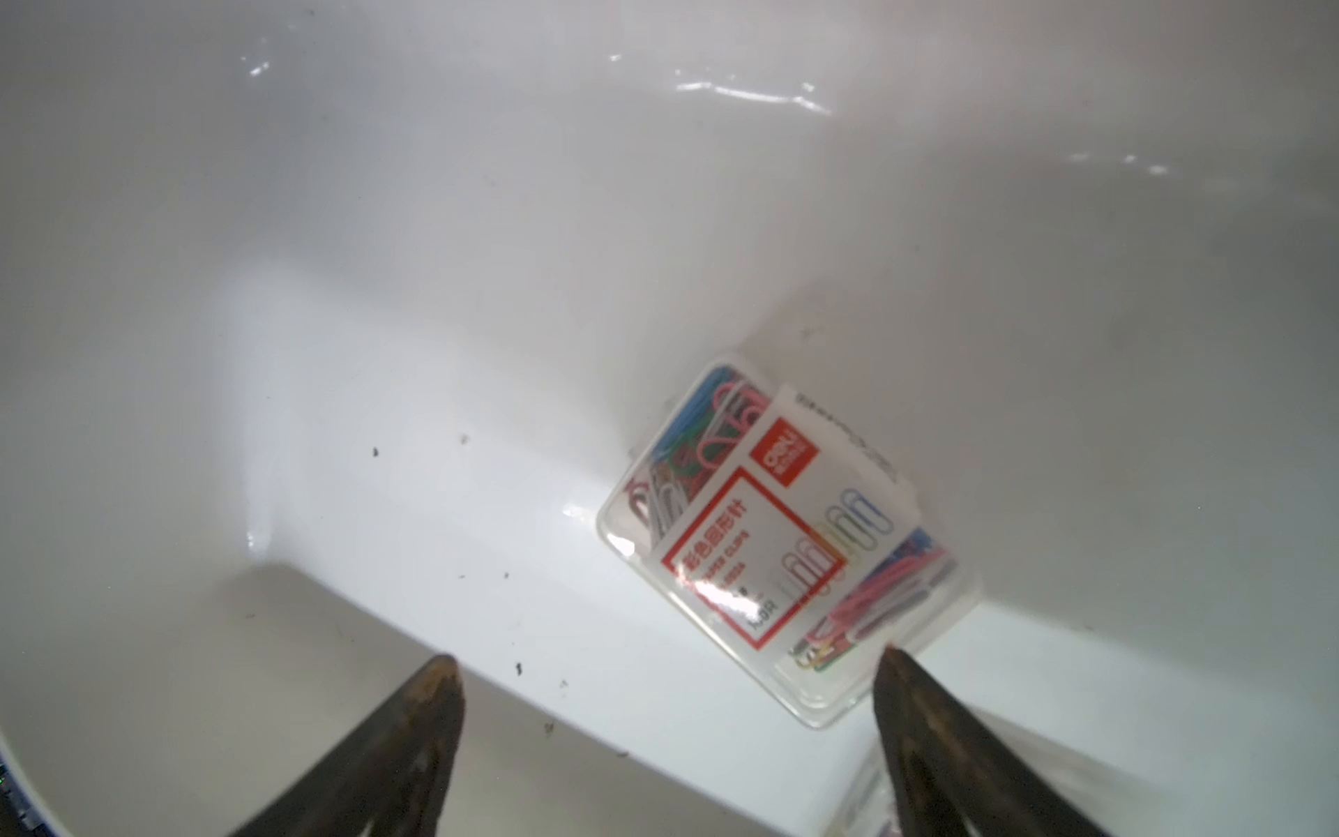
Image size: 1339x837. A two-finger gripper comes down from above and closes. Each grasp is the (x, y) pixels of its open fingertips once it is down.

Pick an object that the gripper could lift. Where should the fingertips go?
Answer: [[674, 615], [926, 414]]

